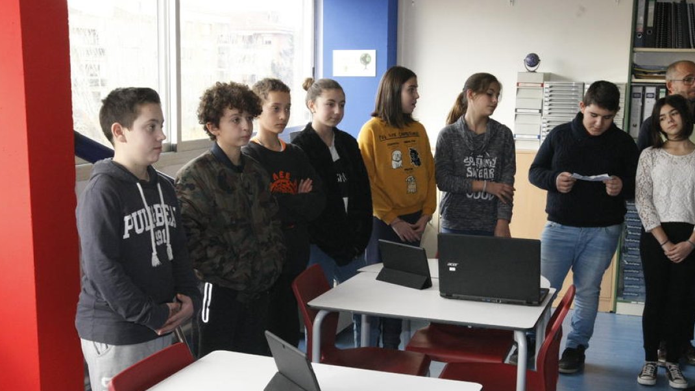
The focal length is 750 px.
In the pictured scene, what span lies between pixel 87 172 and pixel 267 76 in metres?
2.12

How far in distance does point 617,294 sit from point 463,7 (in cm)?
241

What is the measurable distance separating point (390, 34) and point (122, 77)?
2.54m

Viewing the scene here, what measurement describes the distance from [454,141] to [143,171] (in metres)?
1.91

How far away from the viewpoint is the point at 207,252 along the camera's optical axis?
8.84ft

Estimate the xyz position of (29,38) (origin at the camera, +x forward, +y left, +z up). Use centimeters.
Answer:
(242, 102, 50)

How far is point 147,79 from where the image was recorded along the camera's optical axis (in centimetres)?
396

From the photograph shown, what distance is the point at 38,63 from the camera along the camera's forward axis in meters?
2.46

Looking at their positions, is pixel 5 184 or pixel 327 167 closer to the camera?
pixel 5 184

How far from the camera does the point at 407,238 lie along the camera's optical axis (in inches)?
149

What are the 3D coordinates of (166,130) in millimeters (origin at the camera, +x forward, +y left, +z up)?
(4096, 986, 352)

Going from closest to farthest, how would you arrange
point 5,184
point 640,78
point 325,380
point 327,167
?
point 325,380
point 5,184
point 327,167
point 640,78

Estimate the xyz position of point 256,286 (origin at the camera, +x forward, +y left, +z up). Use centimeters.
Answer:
(279, 34, -34)

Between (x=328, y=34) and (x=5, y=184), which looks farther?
(x=328, y=34)

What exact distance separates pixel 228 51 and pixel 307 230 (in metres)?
1.76

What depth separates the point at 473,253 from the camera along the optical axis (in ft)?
8.95

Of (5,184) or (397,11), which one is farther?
(397,11)

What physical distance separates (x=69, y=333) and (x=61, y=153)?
64 cm

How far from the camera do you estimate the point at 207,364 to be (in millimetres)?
2181

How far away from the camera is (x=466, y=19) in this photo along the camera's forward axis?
572cm

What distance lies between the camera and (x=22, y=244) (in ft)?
8.20

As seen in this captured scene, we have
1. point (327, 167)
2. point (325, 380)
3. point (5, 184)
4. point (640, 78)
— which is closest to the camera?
point (325, 380)

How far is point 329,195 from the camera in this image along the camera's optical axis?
138 inches
